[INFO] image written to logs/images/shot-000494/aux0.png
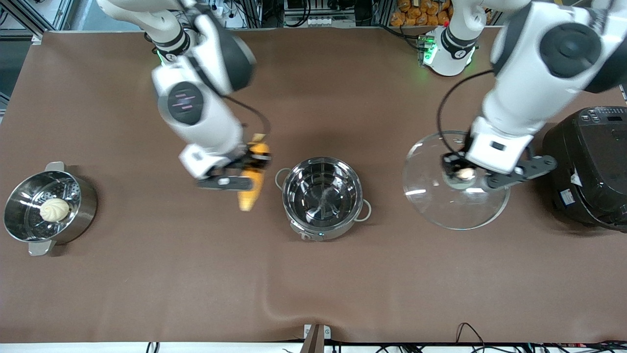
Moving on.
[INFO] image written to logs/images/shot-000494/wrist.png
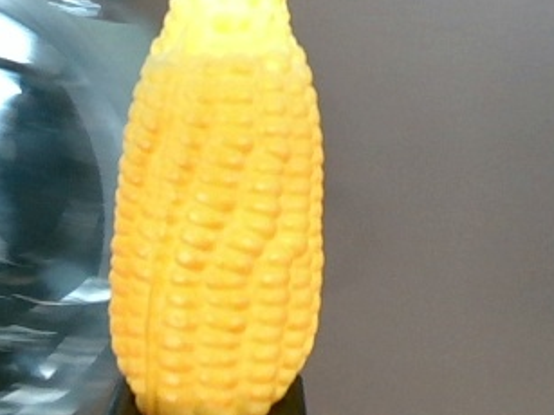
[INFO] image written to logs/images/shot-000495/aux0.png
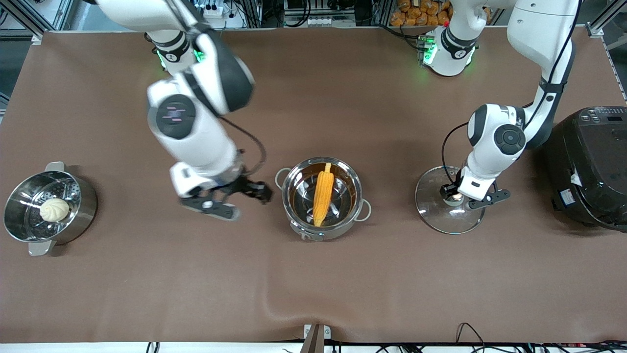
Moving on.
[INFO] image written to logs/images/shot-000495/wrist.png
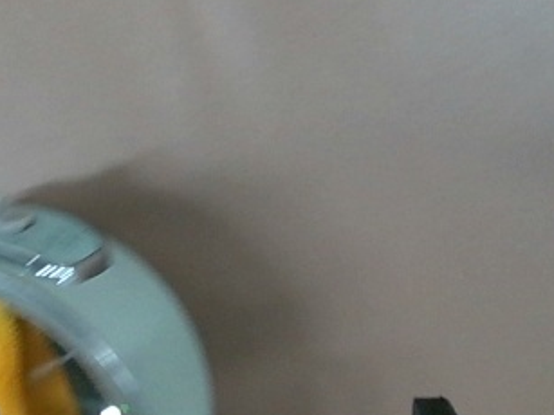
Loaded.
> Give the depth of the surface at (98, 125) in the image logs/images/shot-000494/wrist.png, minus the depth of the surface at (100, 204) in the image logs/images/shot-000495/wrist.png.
-157 millimeters
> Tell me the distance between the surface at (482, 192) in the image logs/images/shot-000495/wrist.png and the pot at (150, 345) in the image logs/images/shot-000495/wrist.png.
219 millimeters
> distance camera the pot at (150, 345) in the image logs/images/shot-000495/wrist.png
371 millimeters
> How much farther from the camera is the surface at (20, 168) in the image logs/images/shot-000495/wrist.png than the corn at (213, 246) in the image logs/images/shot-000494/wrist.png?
300 millimeters
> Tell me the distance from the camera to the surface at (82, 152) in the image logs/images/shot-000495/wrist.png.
448 millimeters
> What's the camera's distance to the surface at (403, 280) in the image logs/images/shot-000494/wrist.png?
425 millimeters
